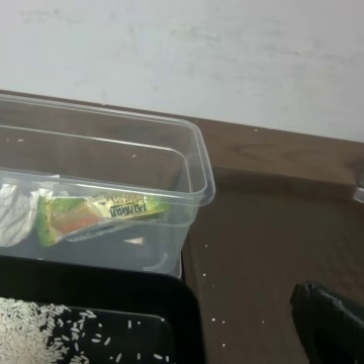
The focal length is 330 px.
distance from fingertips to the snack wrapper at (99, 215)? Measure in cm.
15.4
